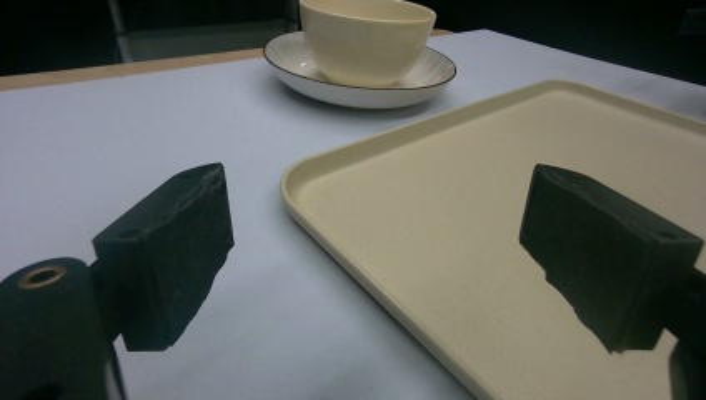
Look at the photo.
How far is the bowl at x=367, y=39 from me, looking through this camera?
27.8 cm
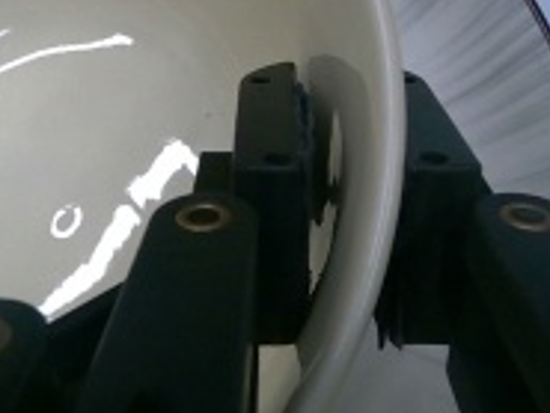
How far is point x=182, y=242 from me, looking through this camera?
7.3 cm
